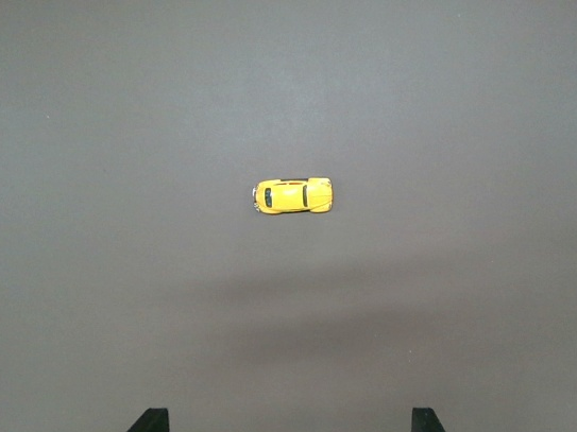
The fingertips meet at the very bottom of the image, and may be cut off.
how far to the yellow beetle car at (277, 195) from gripper tips in each direction
In millimeters, please. A rough figure will do.
Left by 46 mm, up by 114 mm, forward by 419 mm
